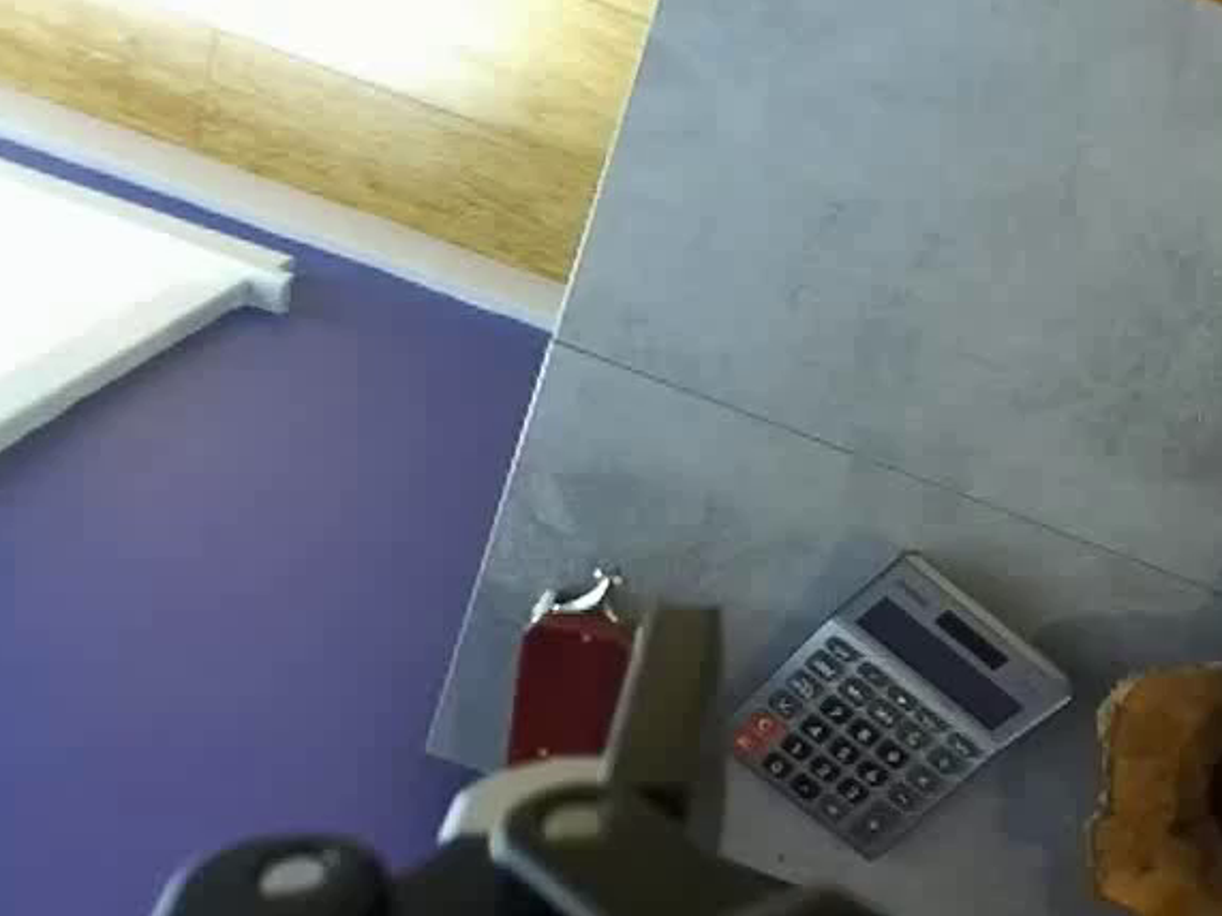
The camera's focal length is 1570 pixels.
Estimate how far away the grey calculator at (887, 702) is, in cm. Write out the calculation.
Physical size ≈ 9.9 cm
Edge pixels: (815, 630), (965, 780)
Apparent size = √((965 − 815)² + (780 − 630)²) = 212 px
Depth = focal length × physical size ÷ apparent size = 1570 × 9.9 ÷ 212 = 73.3 cm
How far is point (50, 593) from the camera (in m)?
0.843
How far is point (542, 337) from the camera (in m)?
1.408
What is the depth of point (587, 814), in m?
0.117
